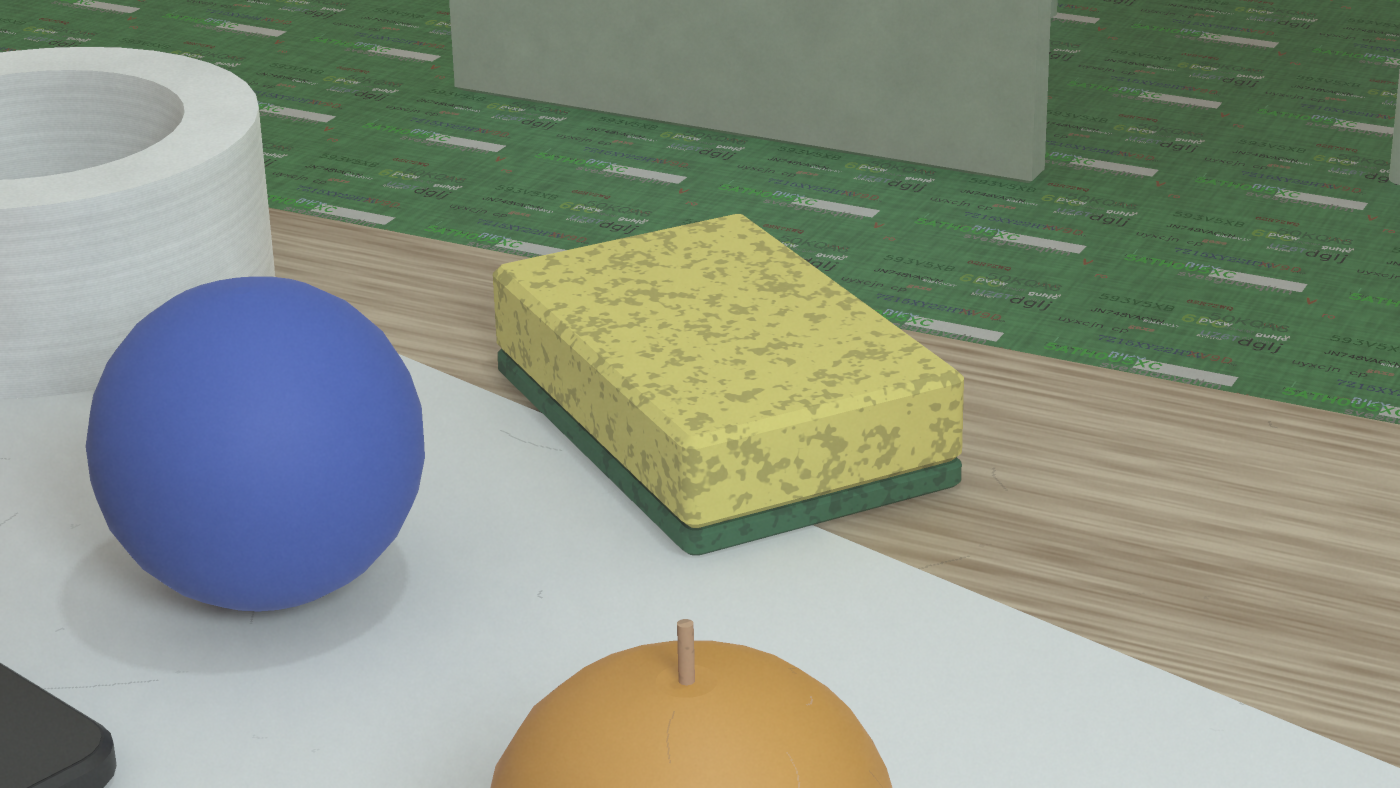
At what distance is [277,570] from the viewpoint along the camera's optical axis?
0.519 m

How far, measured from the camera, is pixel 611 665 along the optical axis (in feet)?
1.372

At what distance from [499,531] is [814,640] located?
0.262 ft

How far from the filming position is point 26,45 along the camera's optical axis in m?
2.760

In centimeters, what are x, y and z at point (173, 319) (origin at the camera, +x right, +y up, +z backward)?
(-10.2, 1.4, -52.3)

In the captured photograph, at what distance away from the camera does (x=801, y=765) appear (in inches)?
15.76

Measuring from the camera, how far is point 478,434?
61.6 cm

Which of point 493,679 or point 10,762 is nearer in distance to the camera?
point 10,762

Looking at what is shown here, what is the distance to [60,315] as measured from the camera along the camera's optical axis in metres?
0.630

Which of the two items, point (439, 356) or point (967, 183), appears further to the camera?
point (967, 183)

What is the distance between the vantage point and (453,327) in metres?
0.669

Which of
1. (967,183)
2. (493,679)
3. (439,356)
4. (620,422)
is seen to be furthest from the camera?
(967,183)

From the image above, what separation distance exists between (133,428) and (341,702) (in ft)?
0.214

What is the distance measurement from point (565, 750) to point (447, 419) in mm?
228

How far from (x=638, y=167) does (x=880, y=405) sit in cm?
186.9

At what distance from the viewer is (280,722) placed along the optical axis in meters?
0.511

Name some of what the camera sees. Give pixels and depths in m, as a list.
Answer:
- sponge (727,381): 0.576 m

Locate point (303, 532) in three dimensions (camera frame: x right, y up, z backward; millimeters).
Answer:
(-75, -26, -516)
